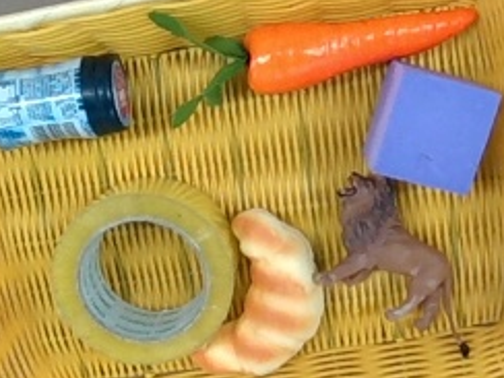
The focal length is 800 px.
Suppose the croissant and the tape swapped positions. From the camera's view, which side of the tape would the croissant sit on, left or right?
left
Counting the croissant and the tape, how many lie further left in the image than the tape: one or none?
none
